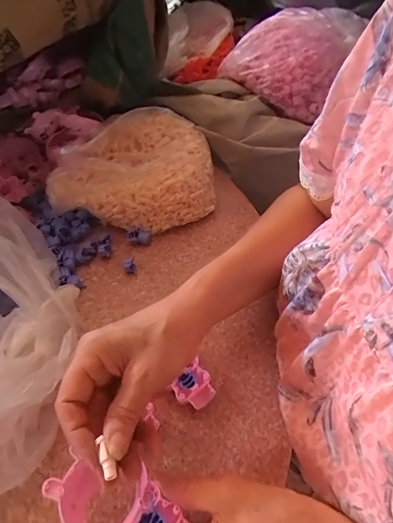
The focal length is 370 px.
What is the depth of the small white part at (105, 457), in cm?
22.6
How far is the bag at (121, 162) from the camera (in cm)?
51.3
